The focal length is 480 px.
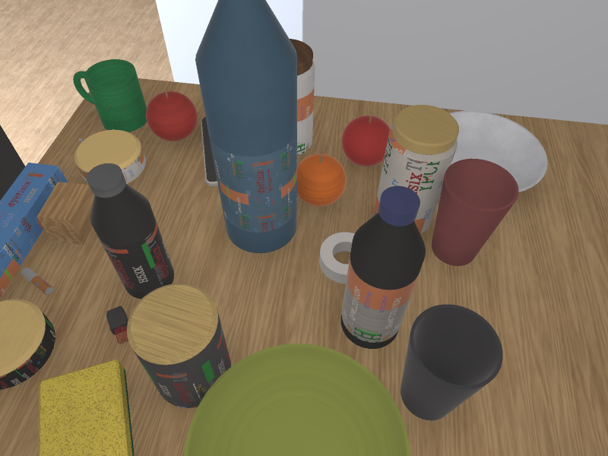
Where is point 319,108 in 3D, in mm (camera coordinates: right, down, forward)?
(24, -186, 746)

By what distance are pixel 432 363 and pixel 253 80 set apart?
313 millimetres

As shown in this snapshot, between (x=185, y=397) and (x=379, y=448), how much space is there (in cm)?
17.8

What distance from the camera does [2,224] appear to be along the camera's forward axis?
21.36 inches

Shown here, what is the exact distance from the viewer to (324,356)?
457 mm

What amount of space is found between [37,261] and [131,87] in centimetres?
26.6

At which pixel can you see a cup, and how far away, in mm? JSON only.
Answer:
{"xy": [450, 358], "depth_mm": 449}

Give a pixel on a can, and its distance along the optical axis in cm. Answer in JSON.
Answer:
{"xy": [112, 152], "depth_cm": 62.6}

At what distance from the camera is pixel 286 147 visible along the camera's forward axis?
0.46 meters

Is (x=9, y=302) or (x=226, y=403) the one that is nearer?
(x=226, y=403)

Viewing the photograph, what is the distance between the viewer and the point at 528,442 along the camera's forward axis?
440 mm

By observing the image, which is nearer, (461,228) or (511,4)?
(461,228)

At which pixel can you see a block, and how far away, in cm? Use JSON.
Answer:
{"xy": [68, 213], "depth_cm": 54.5}

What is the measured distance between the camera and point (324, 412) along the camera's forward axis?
451 mm

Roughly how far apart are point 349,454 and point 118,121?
0.54 meters

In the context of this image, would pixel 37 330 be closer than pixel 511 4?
Yes

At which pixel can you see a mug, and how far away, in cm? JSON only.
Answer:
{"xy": [114, 99], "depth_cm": 65.9}

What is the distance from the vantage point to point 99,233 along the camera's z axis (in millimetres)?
445

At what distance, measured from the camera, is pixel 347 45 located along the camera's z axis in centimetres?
100.4

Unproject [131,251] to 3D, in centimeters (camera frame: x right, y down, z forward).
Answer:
(-16.6, 2.2, 46.1)

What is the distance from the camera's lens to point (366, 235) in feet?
1.28
